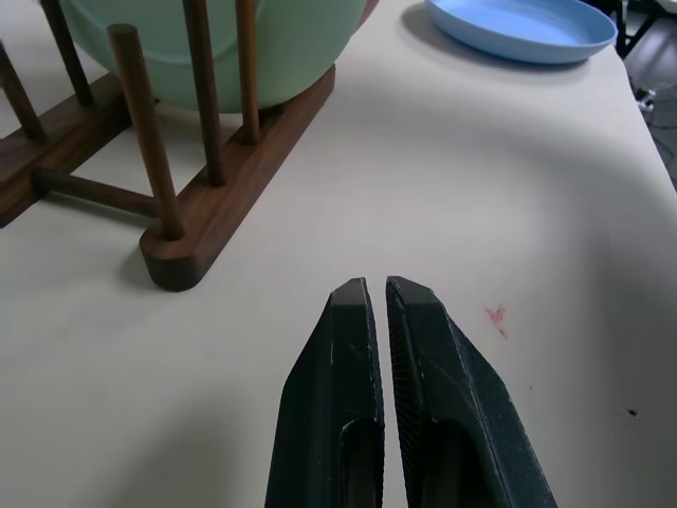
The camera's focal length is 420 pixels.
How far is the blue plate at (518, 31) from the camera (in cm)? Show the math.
True span ≈ 16.3 cm
Endpoints: (445, 31), (616, 31)
Span in the image = 616 - 445 = 171 px
Distance from the camera = focal length · true span / span in the image = 420 · 16.3 / 171 = 40.0 cm
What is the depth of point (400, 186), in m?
0.24
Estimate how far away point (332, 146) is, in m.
0.26
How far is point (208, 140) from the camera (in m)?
0.18
